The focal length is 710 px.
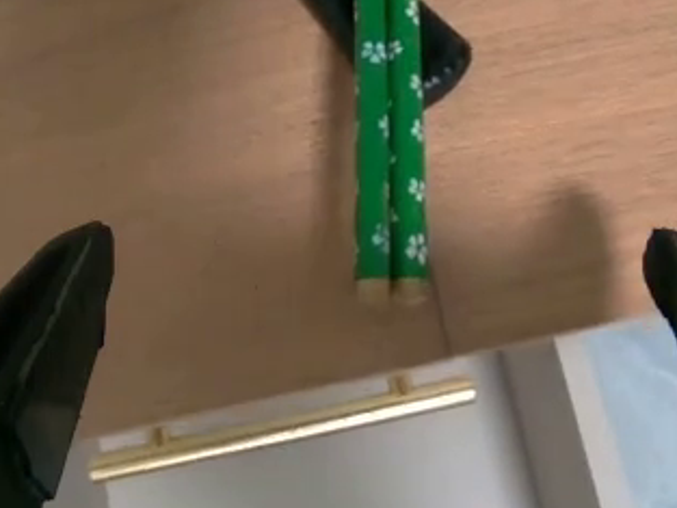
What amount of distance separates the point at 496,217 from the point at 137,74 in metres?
0.092

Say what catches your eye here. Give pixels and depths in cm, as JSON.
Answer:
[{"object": "countertop", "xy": [593, 72], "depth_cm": 17.4}]

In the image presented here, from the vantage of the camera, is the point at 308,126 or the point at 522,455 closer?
the point at 308,126

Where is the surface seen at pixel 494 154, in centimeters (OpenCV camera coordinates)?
(3.7, -2.3, 16.9)

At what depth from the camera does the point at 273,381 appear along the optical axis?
158 millimetres

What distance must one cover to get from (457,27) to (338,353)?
85 mm

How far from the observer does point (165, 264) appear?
16.2 centimetres

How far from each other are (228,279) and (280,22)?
66 millimetres

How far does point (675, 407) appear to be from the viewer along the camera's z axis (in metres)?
0.903

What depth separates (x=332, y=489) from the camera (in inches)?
21.72

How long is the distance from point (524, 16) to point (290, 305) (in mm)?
92

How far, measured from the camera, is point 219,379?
157 millimetres

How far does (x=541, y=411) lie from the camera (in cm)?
48.9

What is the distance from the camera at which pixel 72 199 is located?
16.6 centimetres

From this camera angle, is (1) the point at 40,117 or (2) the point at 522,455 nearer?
(1) the point at 40,117

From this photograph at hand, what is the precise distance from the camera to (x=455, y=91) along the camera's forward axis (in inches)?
6.80

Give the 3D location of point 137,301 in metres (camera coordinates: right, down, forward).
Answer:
(-0.045, 0.011, 0.161)
